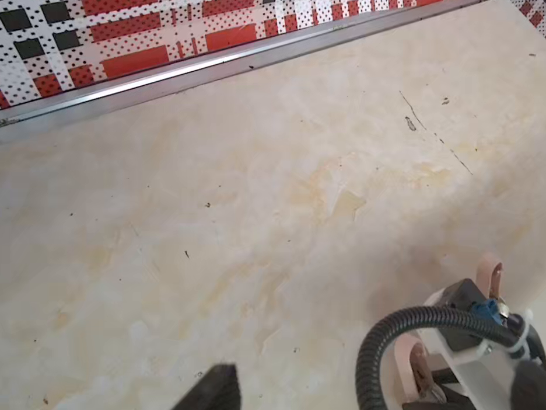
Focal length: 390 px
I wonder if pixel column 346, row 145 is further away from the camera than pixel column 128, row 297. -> Yes
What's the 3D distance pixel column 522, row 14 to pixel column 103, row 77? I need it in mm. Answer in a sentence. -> It comes to 681 mm.
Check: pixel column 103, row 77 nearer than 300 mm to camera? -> No
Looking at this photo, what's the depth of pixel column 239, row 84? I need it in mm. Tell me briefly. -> 483 mm, roughly.
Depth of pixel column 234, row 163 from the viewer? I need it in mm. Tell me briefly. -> Depth: 440 mm.
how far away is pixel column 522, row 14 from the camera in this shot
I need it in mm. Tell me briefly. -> Looks like 619 mm.
